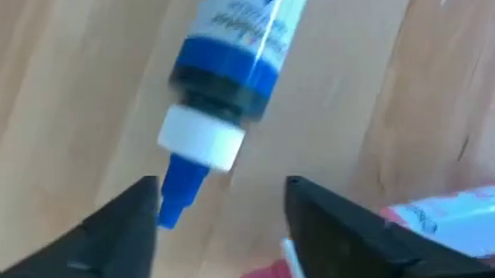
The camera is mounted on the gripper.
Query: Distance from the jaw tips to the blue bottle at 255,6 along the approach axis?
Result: 2.7 centimetres from the fingertips.
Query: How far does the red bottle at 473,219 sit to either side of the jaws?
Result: 7.6 centimetres right.
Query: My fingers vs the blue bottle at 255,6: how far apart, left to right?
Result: Roughly 0.8 centimetres right for the blue bottle at 255,6.
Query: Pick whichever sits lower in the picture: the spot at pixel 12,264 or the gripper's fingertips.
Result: In the picture, the spot at pixel 12,264 appears lower than the gripper's fingertips.
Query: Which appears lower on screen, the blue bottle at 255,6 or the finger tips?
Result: In the image, the finger tips appear lower than the blue bottle at 255,6.
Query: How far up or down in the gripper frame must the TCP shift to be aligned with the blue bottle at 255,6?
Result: Target offset 5.2 centimetres up.
